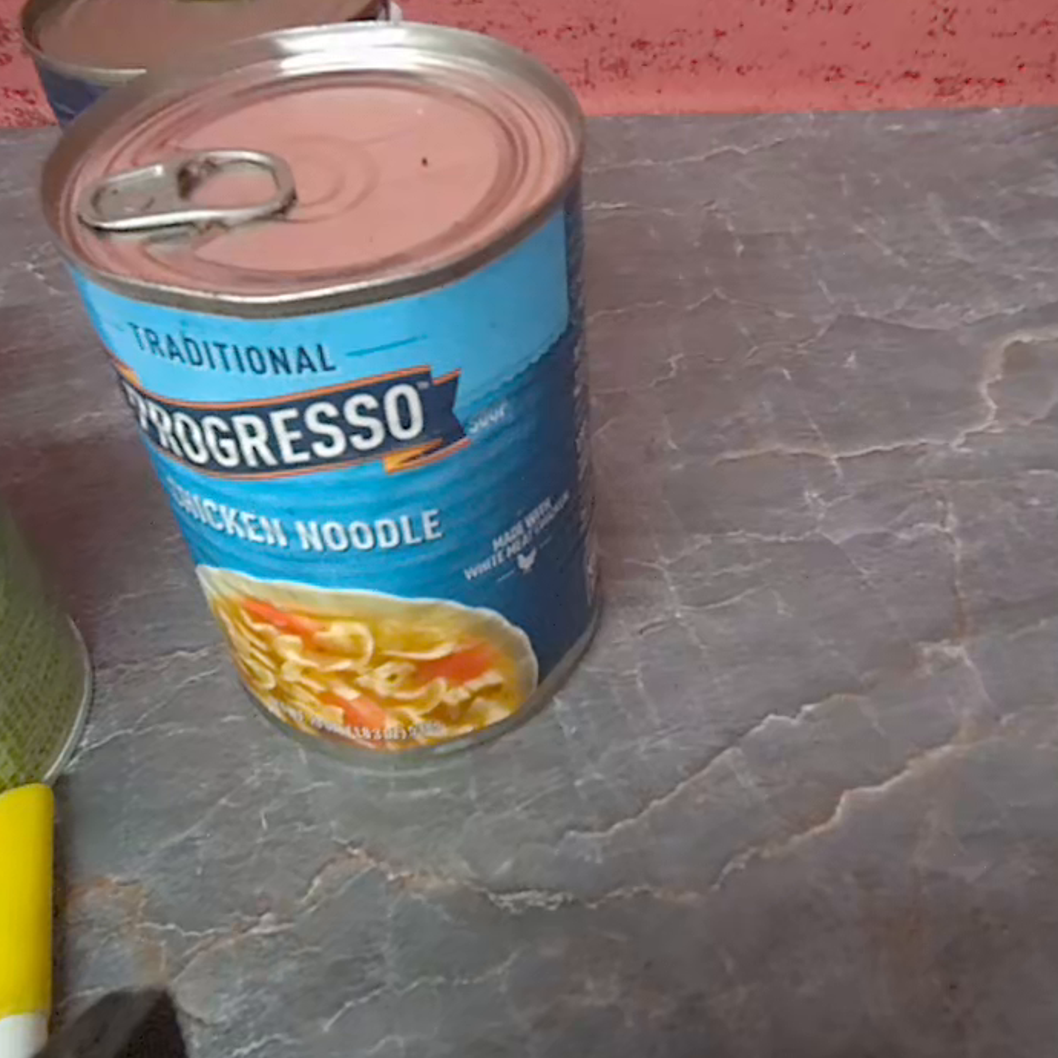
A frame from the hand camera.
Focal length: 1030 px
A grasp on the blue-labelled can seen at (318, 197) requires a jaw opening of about 8 centimeters.
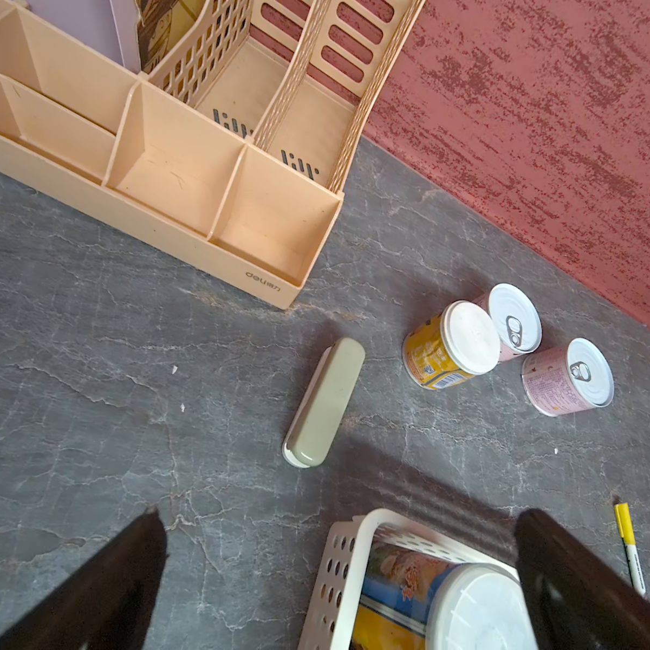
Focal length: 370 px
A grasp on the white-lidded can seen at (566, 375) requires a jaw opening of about 10 centimeters.
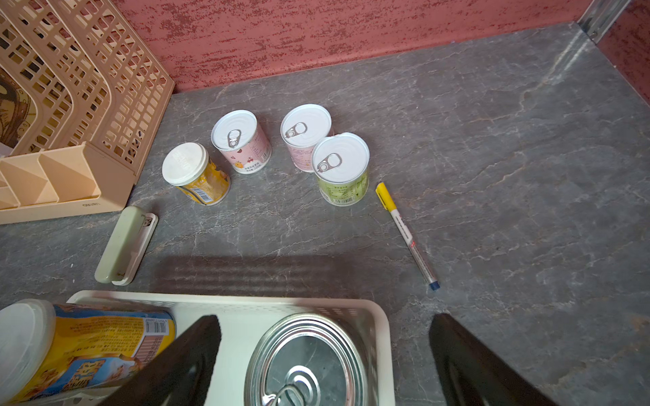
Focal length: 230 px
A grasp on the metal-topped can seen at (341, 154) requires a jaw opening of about 7 centimeters.
